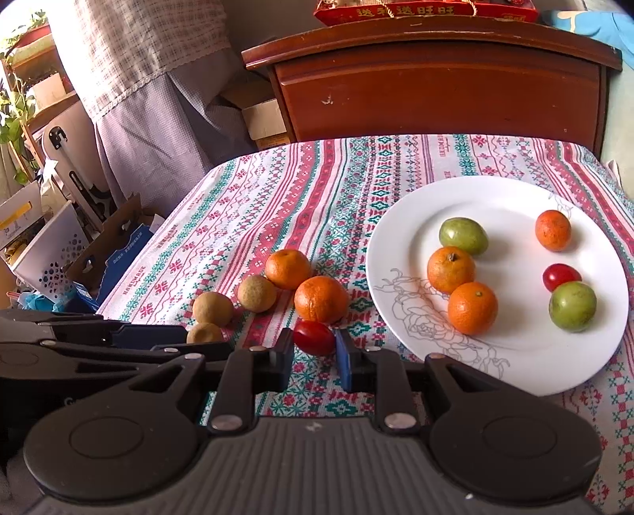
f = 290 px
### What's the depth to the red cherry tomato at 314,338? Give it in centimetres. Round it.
Approx. 16 cm.

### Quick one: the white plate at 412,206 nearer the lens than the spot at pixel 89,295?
Yep.

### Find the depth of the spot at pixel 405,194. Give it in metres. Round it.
Approx. 0.26 m.

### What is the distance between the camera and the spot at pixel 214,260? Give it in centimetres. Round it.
Approx. 26 cm.

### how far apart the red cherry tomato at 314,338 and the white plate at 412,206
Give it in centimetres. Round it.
Approx. 14 cm.

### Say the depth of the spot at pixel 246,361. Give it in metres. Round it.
Approx. 0.09 m.

